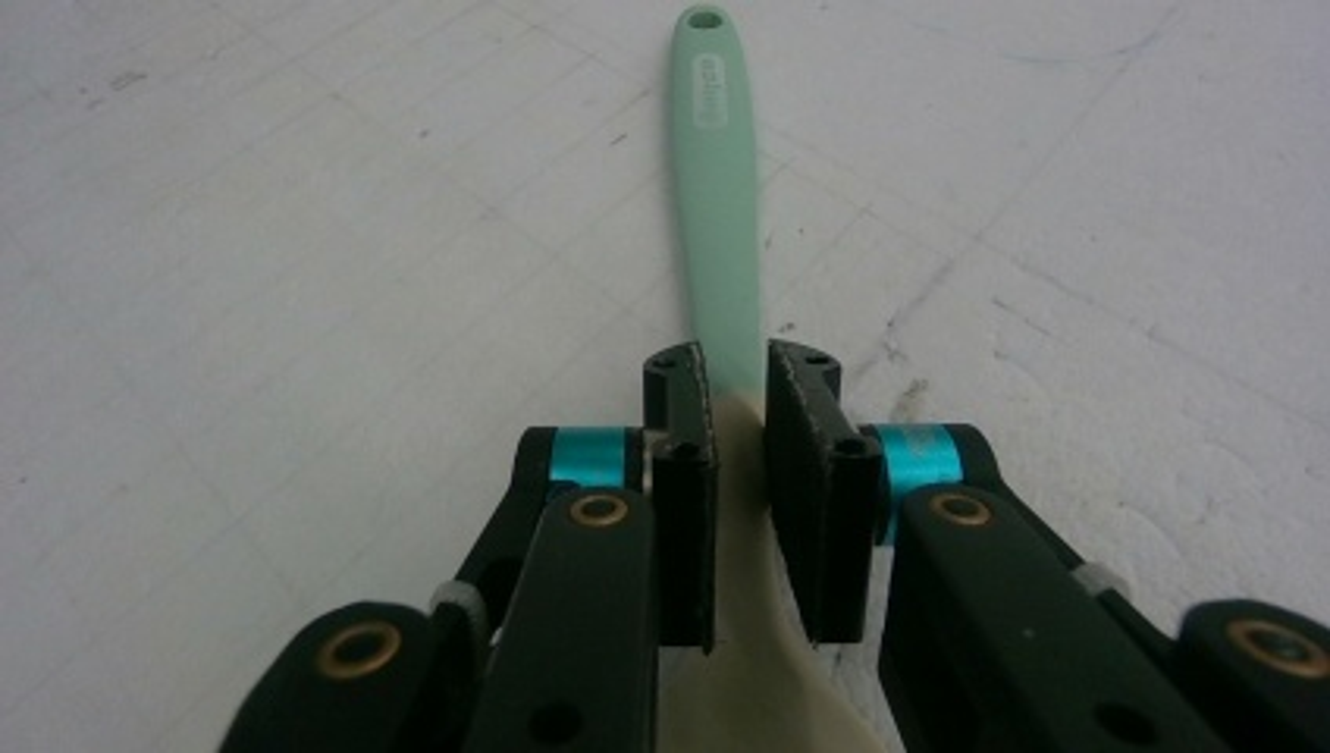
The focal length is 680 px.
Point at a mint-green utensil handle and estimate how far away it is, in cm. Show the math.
Pixel: (713, 152)
Edge pixels: (677, 202), (752, 198)
Size in the image = sqrt((752 - 677)^2 + (202 - 198)^2) = 75 px
Actual size: about 1.5 cm
Depth = focal length * actual size / size in the image = 680 * 1.5 / 75 = 13.6 cm
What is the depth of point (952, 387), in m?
0.118
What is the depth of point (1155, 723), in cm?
4.5
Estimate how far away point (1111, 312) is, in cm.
12.4
